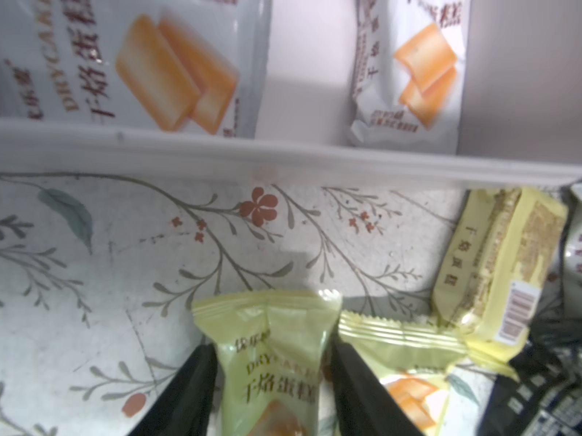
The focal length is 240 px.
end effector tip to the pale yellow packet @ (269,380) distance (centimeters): 1
